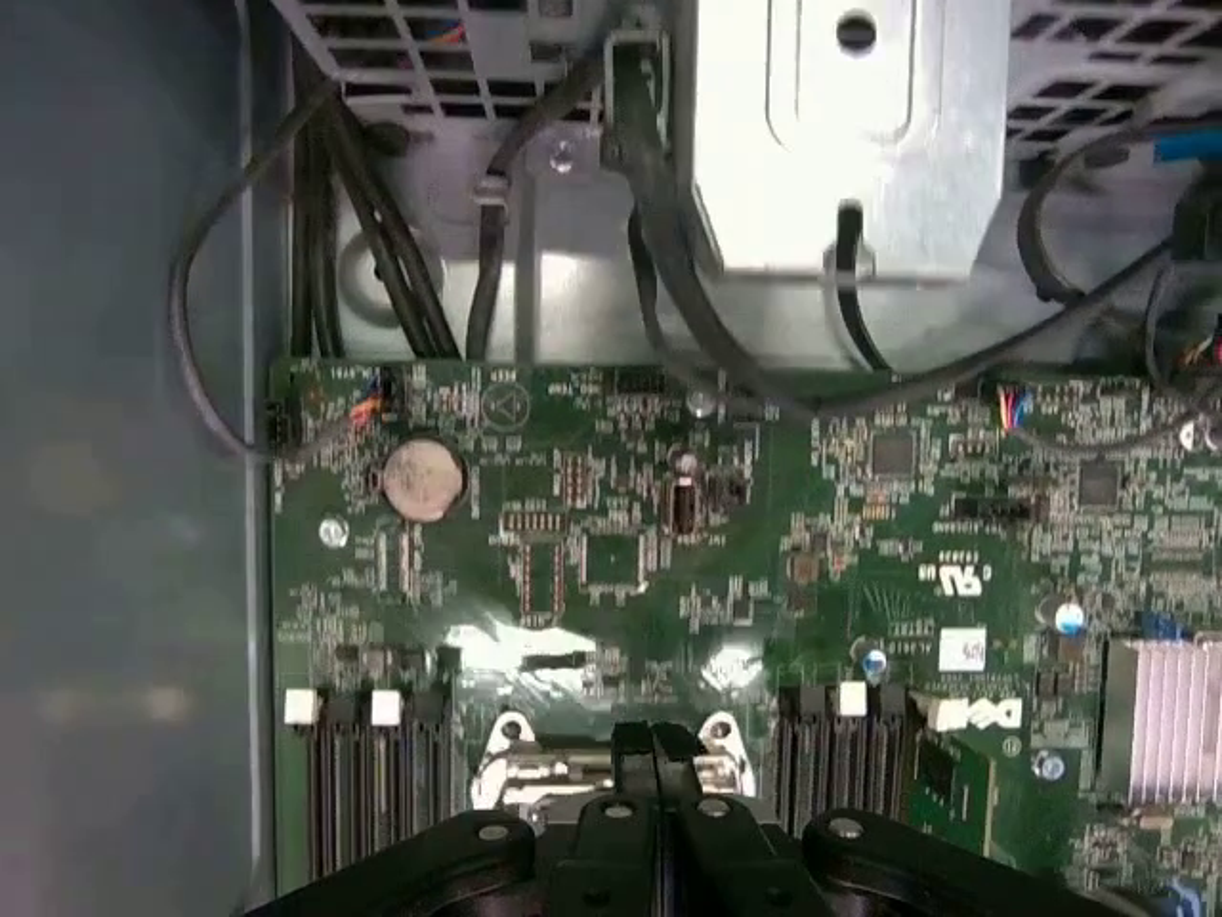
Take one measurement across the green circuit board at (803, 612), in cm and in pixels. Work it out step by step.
Real span ≈ 22.6 cm
Edges: (272, 556), (1106, 645)
Apparent span = √((1106 - 272)² + (645 - 556)²) = 839 px
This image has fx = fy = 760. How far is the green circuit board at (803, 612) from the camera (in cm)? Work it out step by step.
Depth = focal length × real span / apparent span = 760 × 22.6 / 839 = 20.5 cm
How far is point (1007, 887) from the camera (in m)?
0.094
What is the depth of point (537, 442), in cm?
19.6
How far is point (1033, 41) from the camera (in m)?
0.148
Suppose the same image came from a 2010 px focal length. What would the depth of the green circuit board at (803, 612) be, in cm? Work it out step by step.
Depth = focal length × real span / apparent span = 2010 × 22.6 / 839 = 54.1 cm
